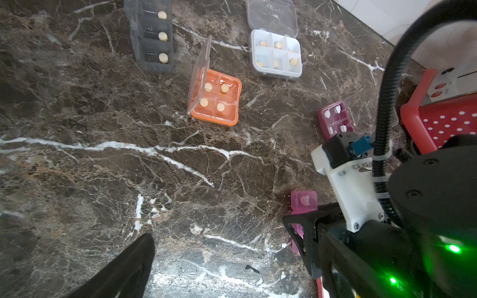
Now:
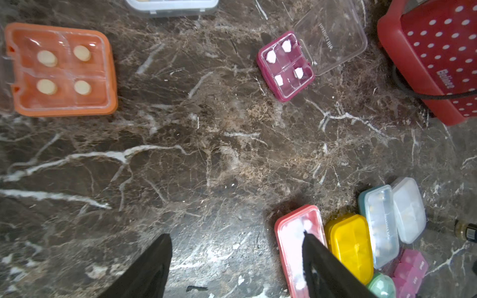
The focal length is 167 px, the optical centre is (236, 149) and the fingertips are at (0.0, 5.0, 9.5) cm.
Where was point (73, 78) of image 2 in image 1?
[217, 100]
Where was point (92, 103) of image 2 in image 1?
[223, 117]
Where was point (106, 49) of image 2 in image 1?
[239, 89]
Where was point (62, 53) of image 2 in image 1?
[216, 86]
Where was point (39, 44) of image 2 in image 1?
[206, 79]
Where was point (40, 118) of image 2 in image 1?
[192, 119]
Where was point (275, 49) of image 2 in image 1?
[330, 109]
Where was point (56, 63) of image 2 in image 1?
[211, 90]
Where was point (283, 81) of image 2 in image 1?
[333, 131]
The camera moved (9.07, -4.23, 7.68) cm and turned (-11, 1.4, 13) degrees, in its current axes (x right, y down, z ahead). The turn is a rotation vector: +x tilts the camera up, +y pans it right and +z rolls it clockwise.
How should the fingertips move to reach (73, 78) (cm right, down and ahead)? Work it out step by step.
Same point in image 1: (217, 100)
Lens distortion: small
Corrected for the turn = (217, 100) rotated by (11, -1.4, -13) degrees = (196, 69)
Disparity in x = 196 − 73 = 123 px
Pixels from centre = 196 − 236 = -40 px
Depth = (focal length × move right − pixels from centre × move ahead) ÷ disparity = (167 × 9.07 − (-40) × 7.68) ÷ 123 = (1514.69 − (-307.2)) ÷ 123 = 1821.89 ÷ 123 = 14.8 cm
Right of the camera ≈ -14.4 cm
Down from the camera ≈ -5.9 cm
From the fingertips = (right, down, depth) − fingertips = (-14.4, -5.9, 14.8) − (0.0, 5.0, 9.5) = (-14.4, -10.9, 5.3) cm
Would closing now pinch that exact spot? no
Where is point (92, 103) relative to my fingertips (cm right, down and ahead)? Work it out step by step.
Same point in image 1: (223, 117)
Lens distortion: small
Corrected for the turn = (223, 117) rotated by (11, -1.4, -13) degrees = (207, 87)
Disparity in x = 207 − 92 = 115 px
Pixels from centre = 207 − 236 = -29 px
Depth = (focal length × move right − pixels from centre × move ahead) ÷ disparity = (167 × 9.07 − (-29) × 7.68) ÷ 115 = (1514.69 − (-222.72)) ÷ 115 = 1737.41 ÷ 115 = 15.1 cm
Right of the camera ≈ -13.0 cm
Down from the camera ≈ -3.9 cm
From the fingertips = (right, down, depth) − fingertips = (-13.0, -3.9, 15.1) − (0.0, 5.0, 9.5) = (-13.0, -8.9, 5.6) cm
Would closing now pinch that exact spot? no
